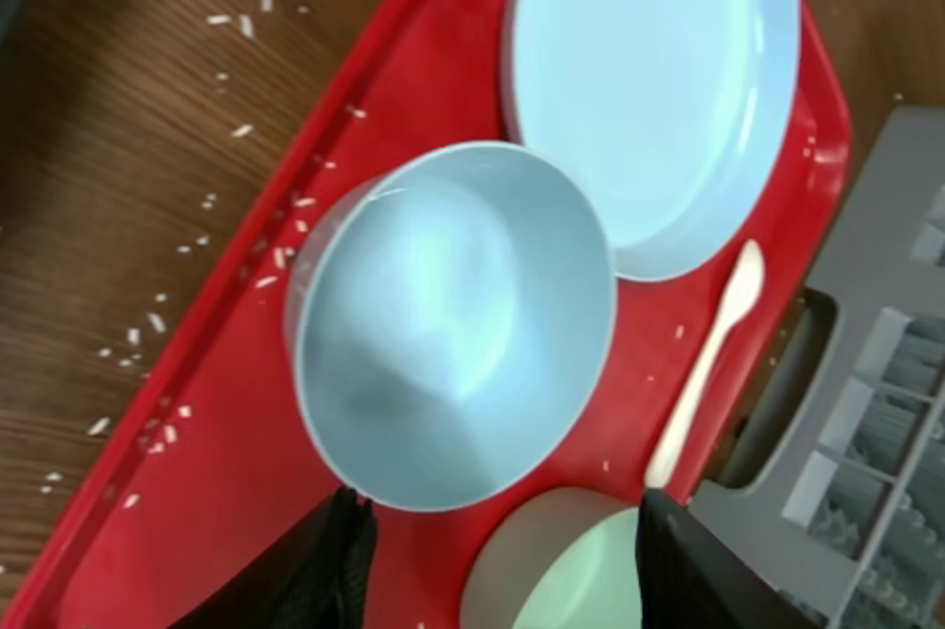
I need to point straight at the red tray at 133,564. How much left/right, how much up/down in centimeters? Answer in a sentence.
Move the gripper 11.7cm to the left and 8.5cm down.
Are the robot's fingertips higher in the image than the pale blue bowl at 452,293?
No.
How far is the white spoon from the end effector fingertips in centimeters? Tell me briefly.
Roughly 29.8cm.
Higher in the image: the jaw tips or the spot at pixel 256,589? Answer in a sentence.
In the image, the jaw tips appear higher than the spot at pixel 256,589.
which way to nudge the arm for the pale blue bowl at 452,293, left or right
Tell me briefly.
Confirmed: left.
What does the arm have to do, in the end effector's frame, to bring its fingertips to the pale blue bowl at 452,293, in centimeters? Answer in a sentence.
The fingertips will meet the pale blue bowl at 452,293 after a gripper-frame move of 2.0cm to the left, 2.7cm down and 14.3cm forward.
